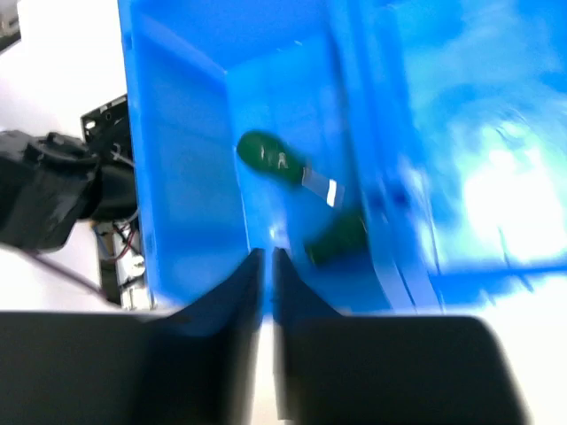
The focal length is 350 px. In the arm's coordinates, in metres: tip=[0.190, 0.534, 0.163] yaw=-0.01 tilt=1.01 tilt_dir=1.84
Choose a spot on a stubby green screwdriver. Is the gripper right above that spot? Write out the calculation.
Stubby green screwdriver: pixel (262, 150)
Going straight down, the gripper lands at: (338, 250)
Offset right in the image ≈ -0.058 m
Offset up in the image ≈ 0.076 m
Image right, in the arm's axes = (cos(yaw), sin(yaw)) = (cos(-0.01), sin(-0.01)) = (1.000, -0.010)
Image up, in the arm's axes = (-sin(yaw), cos(yaw)) = (0.010, 1.000)
Move = offset right × image right + offset up × image up = -0.058 × (1.000, -0.010) + 0.076 × (0.010, 1.000) = (-0.057, 0.077) m
New position = tip + move = (0.190, 0.534) + (-0.057, 0.077) = (0.133, 0.611) m
Length of the move = √((-0.057)² + 0.077²) = 0.096 m
Lined up (within 0.02 m)? 0.096 ≥ 0.02, so no
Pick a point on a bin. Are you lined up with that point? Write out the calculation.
Bin: pixel (426, 104)
Going straight down, the gripper lands at: (338, 250)
Offset right in the image ≈ 0.062 m
Offset up in the image ≈ 0.106 m
Image right, in the arm's axes = (cos(yaw), sin(yaw)) = (cos(-0.01), sin(-0.01)) = (1.000, -0.010)
Image up, in the arm's axes = (-sin(yaw), cos(yaw)) = (0.010, 1.000)
Move = offset right × image right + offset up × image up = 0.062 × (1.000, -0.010) + 0.106 × (0.010, 1.000) = (0.063, 0.105) m
New position = tip + move = (0.190, 0.534) + (0.063, 0.105) = (0.253, 0.639) m
Length of the move = √(0.063² + 0.105²) = 0.122 m
Lined up (within 0.02 m)? 0.122 ≥ 0.02, so no
